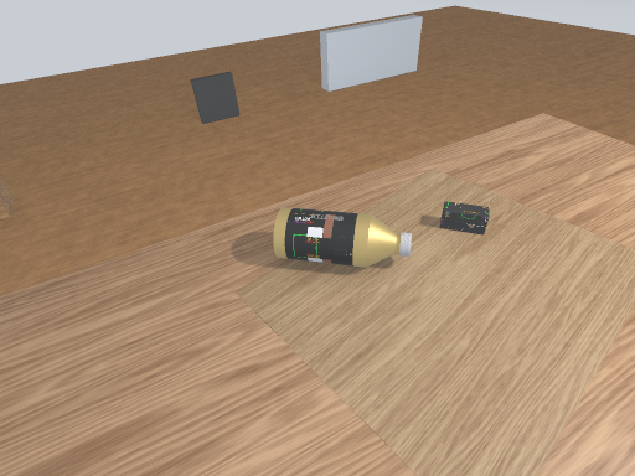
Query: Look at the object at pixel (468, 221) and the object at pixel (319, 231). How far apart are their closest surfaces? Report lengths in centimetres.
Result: 8.1
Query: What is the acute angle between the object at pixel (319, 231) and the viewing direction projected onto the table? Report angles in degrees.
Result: 76
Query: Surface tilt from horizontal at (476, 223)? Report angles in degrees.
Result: 90
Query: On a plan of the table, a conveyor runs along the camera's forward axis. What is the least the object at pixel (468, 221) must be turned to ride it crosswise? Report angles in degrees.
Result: 18
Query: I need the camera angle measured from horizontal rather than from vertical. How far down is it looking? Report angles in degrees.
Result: 40
